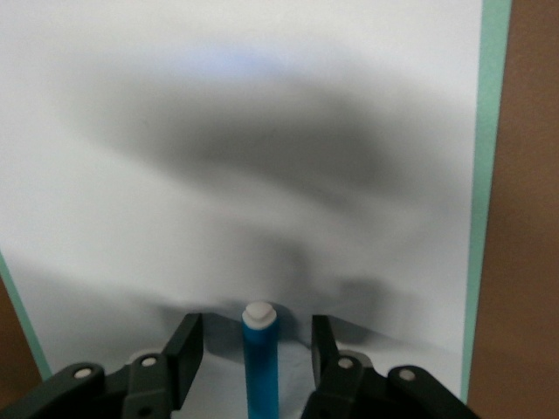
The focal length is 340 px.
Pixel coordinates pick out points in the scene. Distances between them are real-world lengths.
distance pixel x=93, y=27 to pixel x=118, y=290 - 112 mm
the blue marker at x=260, y=367 distance from viewpoint - 150 mm
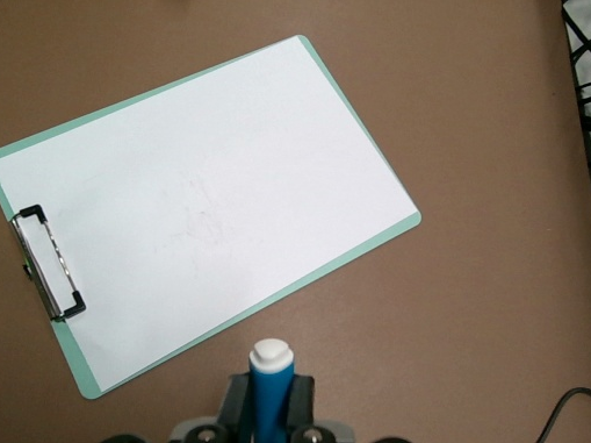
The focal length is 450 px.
distance the marker at x=272, y=426 to pixel x=354, y=151 - 305 mm
the marker at x=272, y=426 distance from viewpoint - 150 mm
